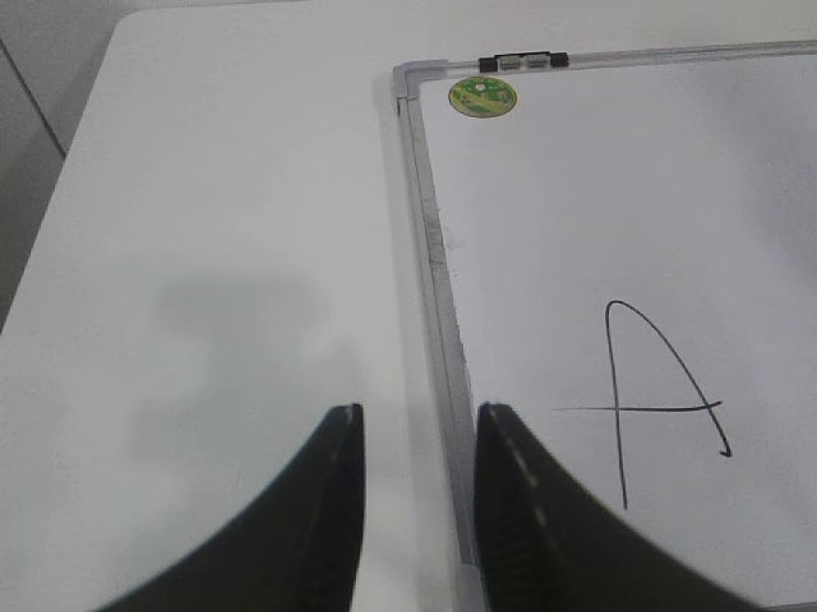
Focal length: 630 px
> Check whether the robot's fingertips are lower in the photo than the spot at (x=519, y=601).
No.
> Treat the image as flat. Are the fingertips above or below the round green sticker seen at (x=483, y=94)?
In the image, the fingertips are below the round green sticker seen at (x=483, y=94).
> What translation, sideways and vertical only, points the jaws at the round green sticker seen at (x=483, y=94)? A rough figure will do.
Roughly 6 cm to the right and 3 cm up.
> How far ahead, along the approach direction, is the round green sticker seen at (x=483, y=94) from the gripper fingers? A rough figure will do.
About 44 cm.
